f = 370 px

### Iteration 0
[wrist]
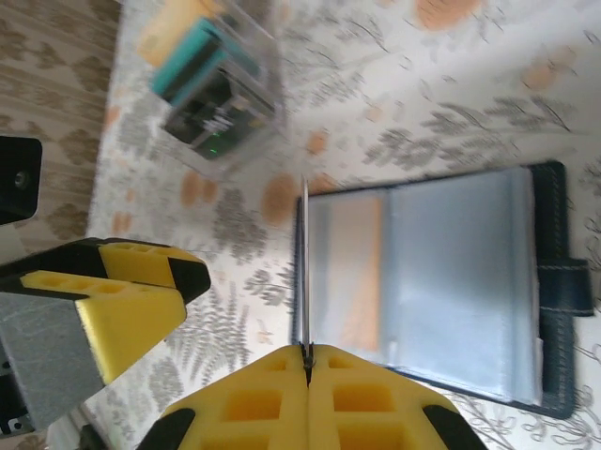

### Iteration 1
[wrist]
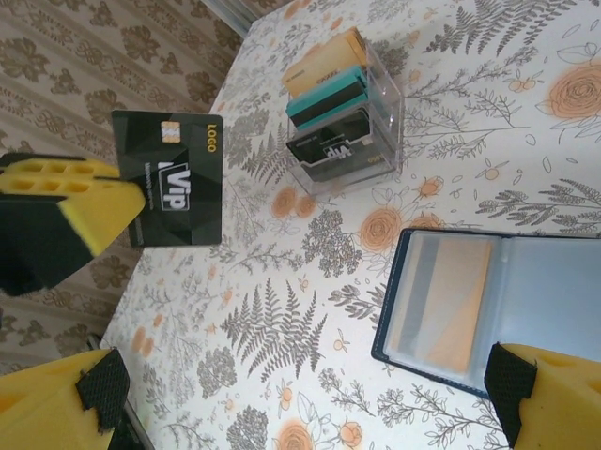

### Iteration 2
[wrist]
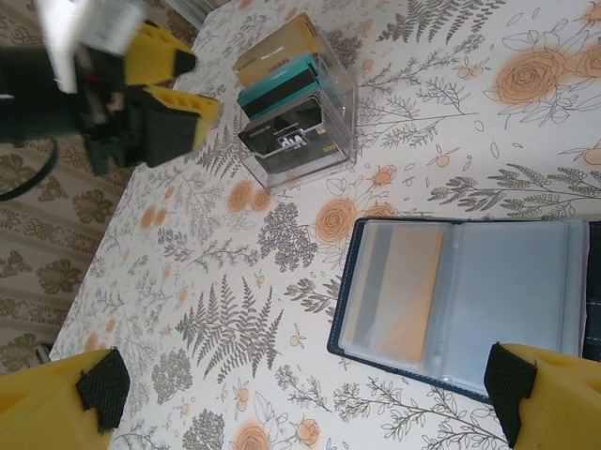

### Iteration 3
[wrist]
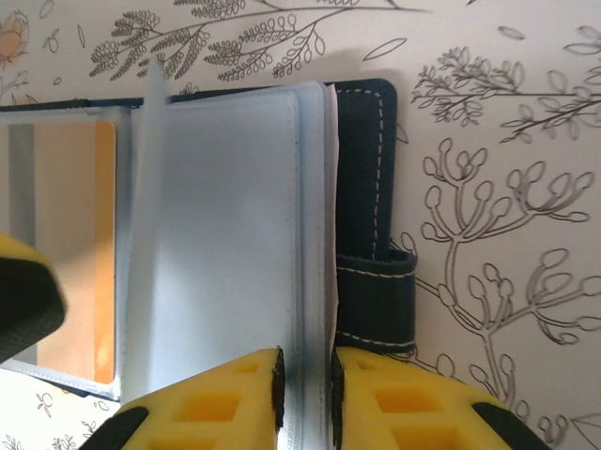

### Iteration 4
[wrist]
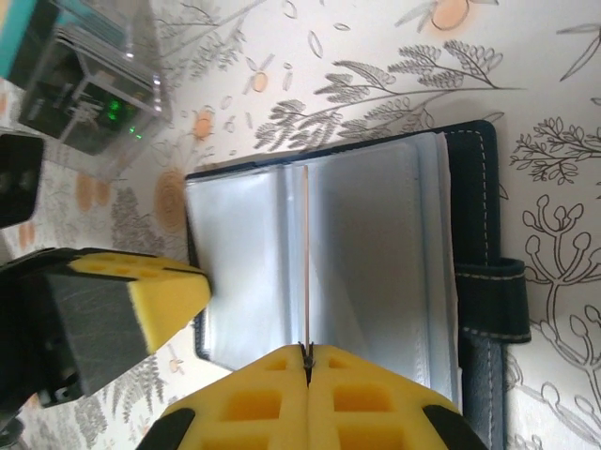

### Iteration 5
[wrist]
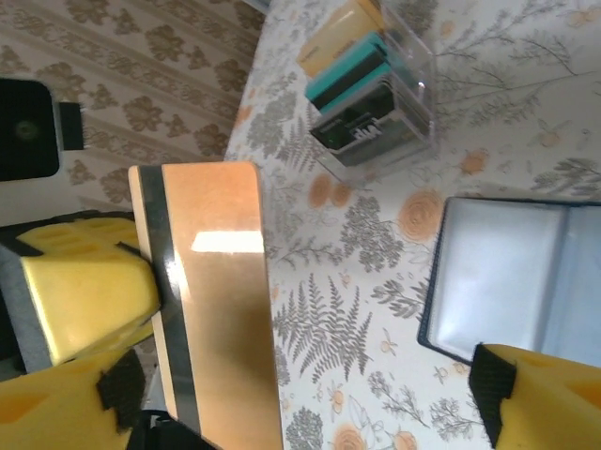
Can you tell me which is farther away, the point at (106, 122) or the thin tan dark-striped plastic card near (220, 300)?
point at (106, 122)
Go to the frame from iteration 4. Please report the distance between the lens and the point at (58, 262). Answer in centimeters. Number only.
17.2
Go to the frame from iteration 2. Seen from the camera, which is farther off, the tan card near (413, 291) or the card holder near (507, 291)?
tan card
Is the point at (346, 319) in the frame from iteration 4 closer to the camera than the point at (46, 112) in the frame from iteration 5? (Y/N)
Y
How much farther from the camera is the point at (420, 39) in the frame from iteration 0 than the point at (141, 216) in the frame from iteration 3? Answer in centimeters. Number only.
10.2
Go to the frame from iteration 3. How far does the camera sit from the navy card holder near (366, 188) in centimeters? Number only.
8.7
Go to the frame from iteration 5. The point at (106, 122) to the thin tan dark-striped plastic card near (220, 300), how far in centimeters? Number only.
68.3
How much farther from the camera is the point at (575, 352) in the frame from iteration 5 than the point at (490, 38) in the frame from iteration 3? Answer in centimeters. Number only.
8.9
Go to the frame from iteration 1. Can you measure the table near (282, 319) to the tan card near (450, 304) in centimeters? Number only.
17.2
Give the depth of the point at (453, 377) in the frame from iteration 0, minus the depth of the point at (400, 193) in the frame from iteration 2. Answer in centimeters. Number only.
-11.6
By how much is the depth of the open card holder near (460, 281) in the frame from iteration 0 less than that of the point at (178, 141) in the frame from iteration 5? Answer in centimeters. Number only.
56.0
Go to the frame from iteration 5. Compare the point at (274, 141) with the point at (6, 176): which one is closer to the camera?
point at (6, 176)
